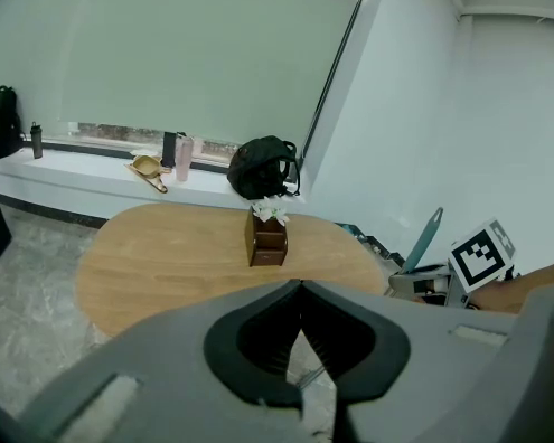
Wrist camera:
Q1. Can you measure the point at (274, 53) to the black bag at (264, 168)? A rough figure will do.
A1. about 71 cm

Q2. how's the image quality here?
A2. It's a bit soft and low-res with wide-angle distortion, but the scene is lit well enough to make things out.

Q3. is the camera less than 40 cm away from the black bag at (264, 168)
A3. nope

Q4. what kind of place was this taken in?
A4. Indoor room with white walls

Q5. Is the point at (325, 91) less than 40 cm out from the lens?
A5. nope

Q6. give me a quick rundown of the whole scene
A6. The gripper's dark jaws are in the foreground, facing a rounded wooden table with a brown wooden holder and white flowers at its far edge. Behind it, a white ledge under a big pale window holds bottles, a yellowish item and a black bag. On the right, an arm reaches in next to a device with a black-and-white square marker.

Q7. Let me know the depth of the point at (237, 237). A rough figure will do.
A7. about 57 cm

